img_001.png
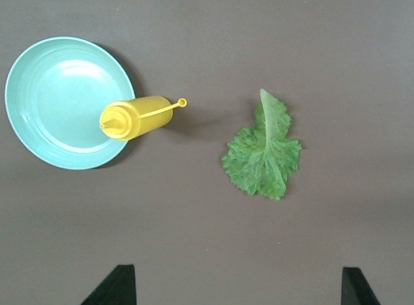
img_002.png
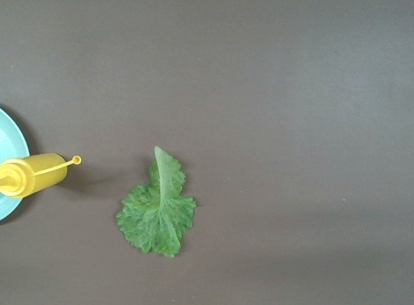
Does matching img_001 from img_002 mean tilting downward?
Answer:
yes
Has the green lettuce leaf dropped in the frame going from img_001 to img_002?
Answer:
yes
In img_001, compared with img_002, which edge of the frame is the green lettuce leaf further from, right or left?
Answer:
left
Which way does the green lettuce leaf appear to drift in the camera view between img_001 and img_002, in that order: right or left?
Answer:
left
